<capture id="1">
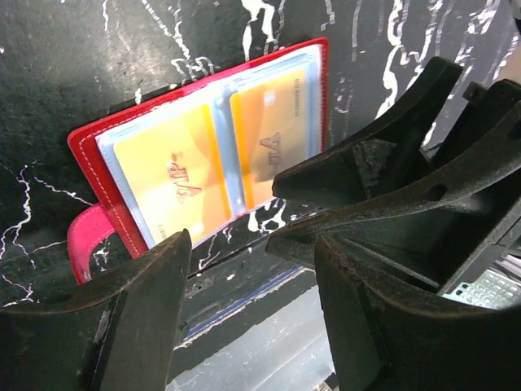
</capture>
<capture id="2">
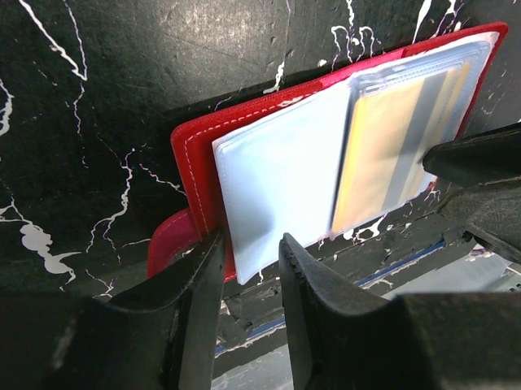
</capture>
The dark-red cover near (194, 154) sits 106 mm from the camera.
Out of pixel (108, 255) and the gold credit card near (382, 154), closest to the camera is pixel (108, 255).
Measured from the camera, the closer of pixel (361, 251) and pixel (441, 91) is pixel (441, 91).
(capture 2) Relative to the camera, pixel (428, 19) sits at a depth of 129 mm.
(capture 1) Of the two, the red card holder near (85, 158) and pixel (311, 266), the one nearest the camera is the red card holder near (85, 158).
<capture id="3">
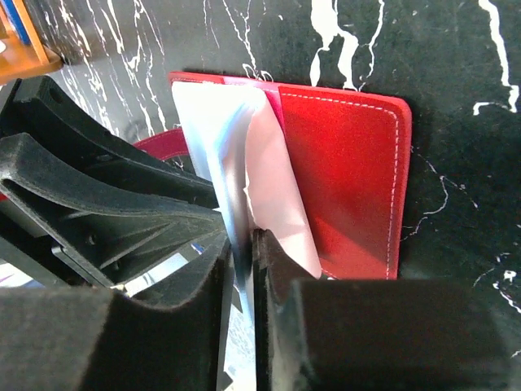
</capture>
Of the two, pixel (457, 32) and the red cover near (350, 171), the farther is the red cover near (350, 171).
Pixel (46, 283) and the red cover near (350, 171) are 161 mm apart.
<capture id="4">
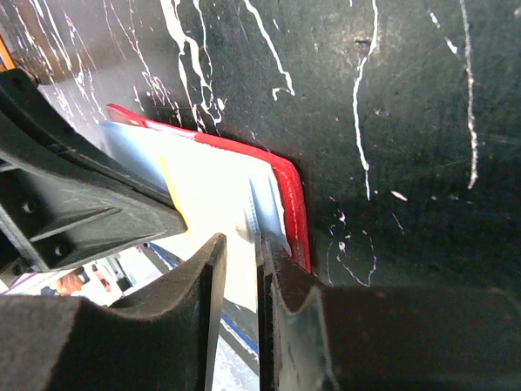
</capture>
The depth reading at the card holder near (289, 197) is 126 mm.
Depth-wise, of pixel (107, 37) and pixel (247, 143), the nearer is pixel (247, 143).
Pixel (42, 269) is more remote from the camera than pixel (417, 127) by 105 mm.
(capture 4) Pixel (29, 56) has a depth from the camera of 422 mm.
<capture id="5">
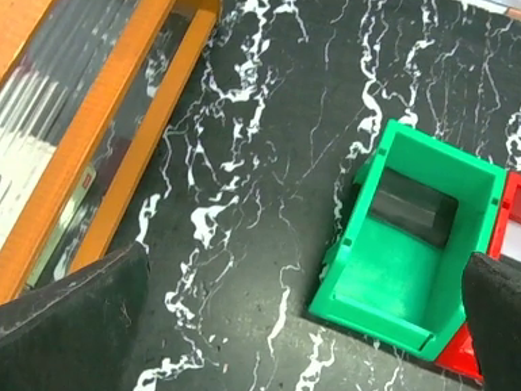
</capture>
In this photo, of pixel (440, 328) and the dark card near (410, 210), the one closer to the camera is pixel (440, 328).
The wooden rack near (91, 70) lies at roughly 371 mm from the camera.
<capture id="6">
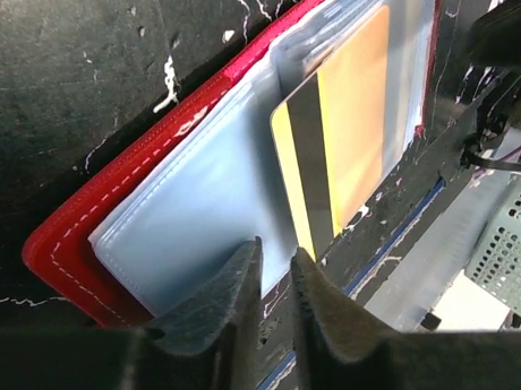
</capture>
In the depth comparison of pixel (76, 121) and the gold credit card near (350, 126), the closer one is pixel (76, 121).
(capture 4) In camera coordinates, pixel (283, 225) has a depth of 135 mm.
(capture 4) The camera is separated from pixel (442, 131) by 75 mm.
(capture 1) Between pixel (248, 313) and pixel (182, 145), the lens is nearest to pixel (182, 145).
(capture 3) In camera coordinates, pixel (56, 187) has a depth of 130 mm.
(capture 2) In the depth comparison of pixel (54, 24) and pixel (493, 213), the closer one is pixel (54, 24).
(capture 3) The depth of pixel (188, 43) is 181 mm.
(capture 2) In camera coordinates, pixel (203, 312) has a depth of 91 mm.
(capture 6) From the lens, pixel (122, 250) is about 96 mm away.
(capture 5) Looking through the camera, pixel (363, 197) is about 442 mm away.
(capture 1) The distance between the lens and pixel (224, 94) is 169 mm.
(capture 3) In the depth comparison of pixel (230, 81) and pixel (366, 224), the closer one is pixel (366, 224).
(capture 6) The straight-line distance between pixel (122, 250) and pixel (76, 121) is 28 mm.
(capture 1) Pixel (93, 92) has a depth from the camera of 138 mm.
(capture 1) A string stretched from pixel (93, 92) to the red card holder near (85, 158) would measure 30 mm.
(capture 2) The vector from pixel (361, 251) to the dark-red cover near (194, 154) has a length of 188 mm.
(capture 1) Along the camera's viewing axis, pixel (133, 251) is 188 mm out.
